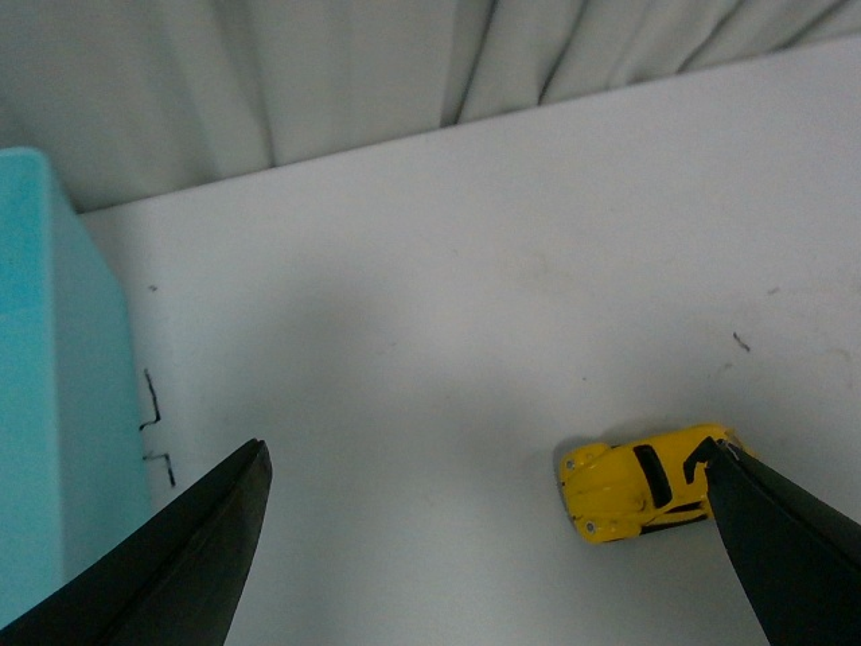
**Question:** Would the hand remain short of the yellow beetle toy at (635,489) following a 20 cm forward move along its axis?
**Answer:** nope

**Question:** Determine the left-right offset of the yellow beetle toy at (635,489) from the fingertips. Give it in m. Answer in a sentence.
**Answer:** The left/right displacement of the yellow beetle toy at (635,489) relative to the tool tip is 0.090 m to the right.

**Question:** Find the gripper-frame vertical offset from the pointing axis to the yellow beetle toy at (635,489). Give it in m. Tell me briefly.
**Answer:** Go 0.125 m down.

